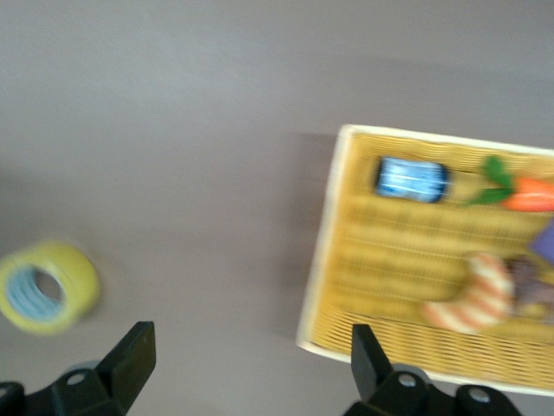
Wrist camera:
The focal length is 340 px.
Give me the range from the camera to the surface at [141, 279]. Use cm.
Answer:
47.8
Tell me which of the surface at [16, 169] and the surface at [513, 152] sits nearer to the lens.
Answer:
surface at [513, 152]
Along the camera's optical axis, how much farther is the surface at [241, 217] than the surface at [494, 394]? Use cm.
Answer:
35.7
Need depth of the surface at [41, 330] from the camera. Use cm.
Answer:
45.2
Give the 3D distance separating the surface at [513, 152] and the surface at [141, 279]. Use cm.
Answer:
49.0
